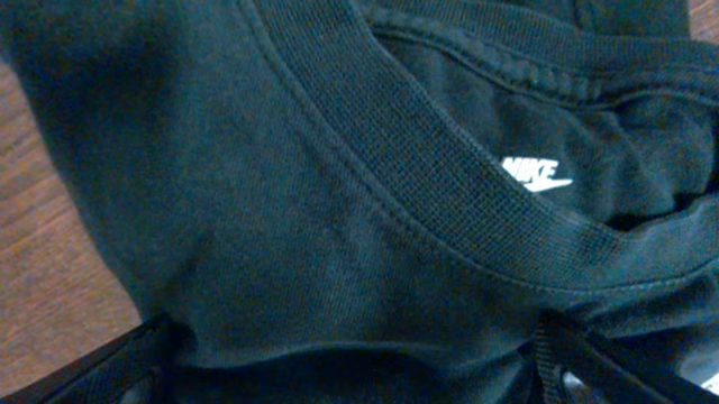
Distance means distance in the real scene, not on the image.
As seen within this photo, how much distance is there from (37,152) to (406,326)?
12.2 cm

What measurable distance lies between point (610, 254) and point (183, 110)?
0.388ft

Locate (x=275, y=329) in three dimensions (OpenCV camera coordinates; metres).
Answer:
(-0.022, 0.033, 0.095)

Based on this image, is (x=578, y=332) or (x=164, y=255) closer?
(x=578, y=332)

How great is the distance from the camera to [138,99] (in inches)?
4.01

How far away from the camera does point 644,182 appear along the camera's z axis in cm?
10.1

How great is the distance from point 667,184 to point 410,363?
3.48 inches

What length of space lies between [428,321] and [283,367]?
0.04 m

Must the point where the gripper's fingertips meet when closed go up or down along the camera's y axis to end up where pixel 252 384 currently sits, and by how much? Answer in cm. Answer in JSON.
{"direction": "down", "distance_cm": 1.7}

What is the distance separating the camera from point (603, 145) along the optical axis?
102 millimetres

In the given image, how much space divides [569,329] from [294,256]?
66mm

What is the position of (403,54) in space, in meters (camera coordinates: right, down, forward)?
(0.012, -0.042, 0.104)

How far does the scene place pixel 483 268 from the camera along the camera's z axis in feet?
0.29

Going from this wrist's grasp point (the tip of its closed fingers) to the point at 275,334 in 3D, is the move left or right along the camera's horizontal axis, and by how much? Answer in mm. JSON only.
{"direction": "left", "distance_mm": 21}

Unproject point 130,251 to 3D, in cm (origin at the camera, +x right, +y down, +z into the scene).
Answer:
(-6.7, 1.4, 10.6)

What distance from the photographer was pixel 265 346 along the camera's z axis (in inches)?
3.79

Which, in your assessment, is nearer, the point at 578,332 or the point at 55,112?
the point at 578,332

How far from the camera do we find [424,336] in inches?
3.72

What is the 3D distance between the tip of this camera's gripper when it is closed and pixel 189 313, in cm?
4.7

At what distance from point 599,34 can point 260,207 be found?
107 millimetres

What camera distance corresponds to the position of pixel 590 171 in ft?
0.34

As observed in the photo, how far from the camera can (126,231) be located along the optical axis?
105mm

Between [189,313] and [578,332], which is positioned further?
[189,313]

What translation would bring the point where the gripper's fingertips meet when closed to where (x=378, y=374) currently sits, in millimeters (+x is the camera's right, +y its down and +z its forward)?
(6, 14, 7)

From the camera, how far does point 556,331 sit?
0.09 meters
